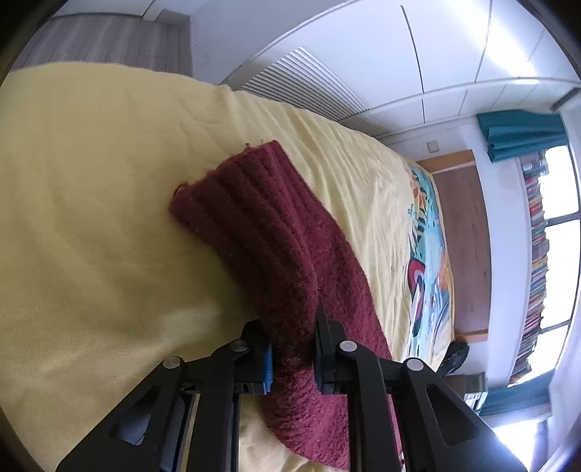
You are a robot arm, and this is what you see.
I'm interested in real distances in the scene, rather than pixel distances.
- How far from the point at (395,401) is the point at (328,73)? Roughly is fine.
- 0.73 m
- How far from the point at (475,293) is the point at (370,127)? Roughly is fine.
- 1.46 m
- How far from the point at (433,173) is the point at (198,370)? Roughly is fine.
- 1.72 m
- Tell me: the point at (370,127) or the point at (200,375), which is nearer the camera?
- the point at (200,375)
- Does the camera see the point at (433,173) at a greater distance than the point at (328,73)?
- yes
